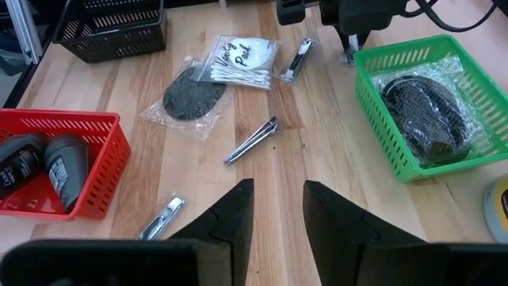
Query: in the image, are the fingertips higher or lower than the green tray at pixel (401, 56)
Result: In the image, the fingertips appear lower than the green tray at pixel (401, 56).
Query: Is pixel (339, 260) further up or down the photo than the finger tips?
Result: In the photo, pixel (339, 260) appears further down.
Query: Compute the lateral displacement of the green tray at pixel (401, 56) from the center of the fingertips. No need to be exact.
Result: From here, 16 cm right.
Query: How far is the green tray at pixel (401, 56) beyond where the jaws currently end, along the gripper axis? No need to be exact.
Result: Looks like 21 cm.
